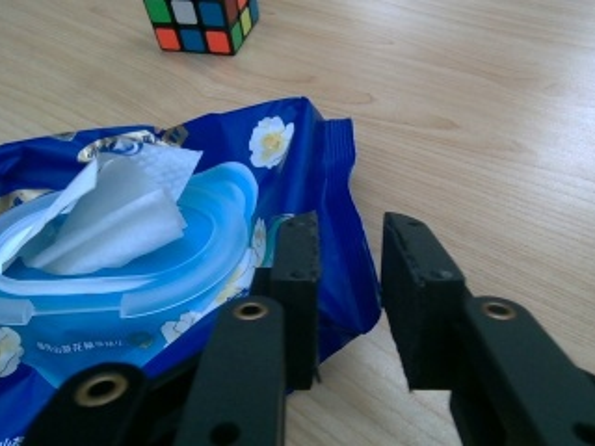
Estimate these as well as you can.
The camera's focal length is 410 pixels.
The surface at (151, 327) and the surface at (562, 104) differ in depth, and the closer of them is the surface at (151, 327).
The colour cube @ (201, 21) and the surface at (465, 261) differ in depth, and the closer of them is the surface at (465, 261).
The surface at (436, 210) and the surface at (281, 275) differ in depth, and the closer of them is the surface at (281, 275).
